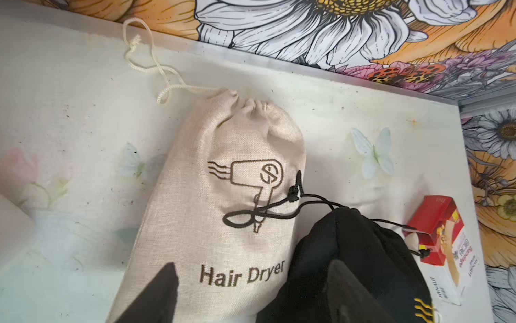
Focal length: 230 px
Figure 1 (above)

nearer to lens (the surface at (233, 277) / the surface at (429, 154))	surface at (233, 277)
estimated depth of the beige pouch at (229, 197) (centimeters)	20.0
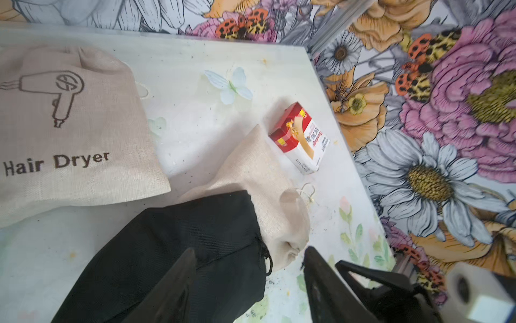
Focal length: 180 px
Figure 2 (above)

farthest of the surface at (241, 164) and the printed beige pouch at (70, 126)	surface at (241, 164)
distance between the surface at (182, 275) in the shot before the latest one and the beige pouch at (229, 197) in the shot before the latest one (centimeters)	6.9
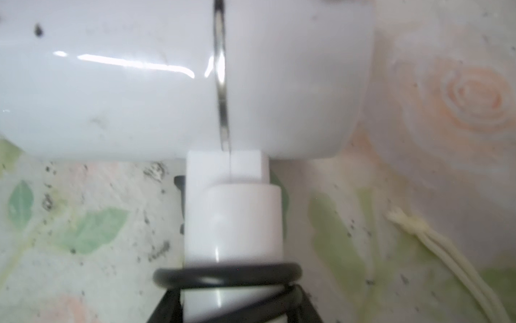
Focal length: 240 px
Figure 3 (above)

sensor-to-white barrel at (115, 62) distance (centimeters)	6.4
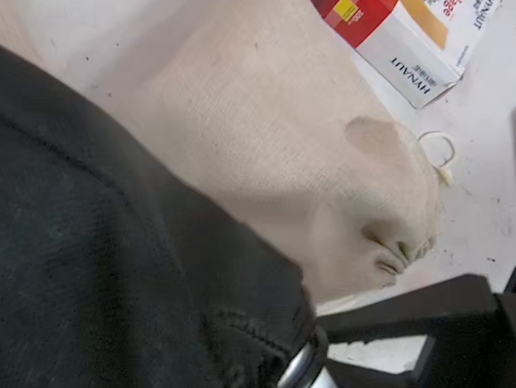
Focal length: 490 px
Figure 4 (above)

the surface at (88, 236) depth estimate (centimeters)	9.2
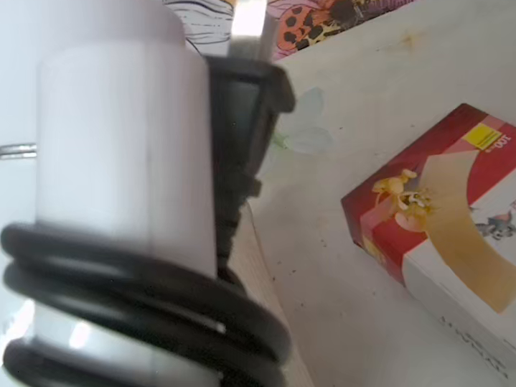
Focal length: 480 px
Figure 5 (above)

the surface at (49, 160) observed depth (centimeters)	7.3
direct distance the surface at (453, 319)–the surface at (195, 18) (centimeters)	38.9
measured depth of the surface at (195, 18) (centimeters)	54.1
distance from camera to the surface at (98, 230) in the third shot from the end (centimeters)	10.7
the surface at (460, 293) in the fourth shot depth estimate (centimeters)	18.7
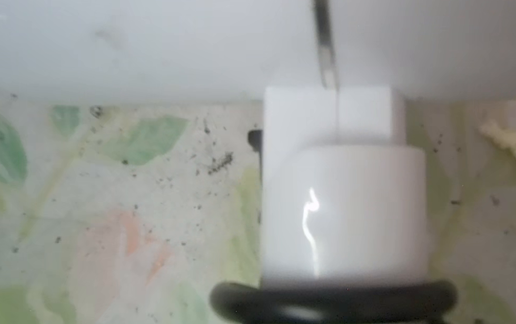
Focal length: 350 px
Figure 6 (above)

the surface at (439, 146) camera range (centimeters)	12.8
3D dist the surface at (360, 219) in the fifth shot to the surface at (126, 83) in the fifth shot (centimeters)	28.1
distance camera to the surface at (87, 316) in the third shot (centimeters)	10.1
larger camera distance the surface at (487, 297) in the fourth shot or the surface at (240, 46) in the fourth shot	surface at (240, 46) in the fourth shot
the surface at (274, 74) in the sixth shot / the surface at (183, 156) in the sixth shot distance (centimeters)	9.4
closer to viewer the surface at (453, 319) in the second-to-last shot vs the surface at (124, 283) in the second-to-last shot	surface at (124, 283) in the second-to-last shot
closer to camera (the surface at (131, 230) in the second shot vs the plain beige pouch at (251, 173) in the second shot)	surface at (131, 230) in the second shot
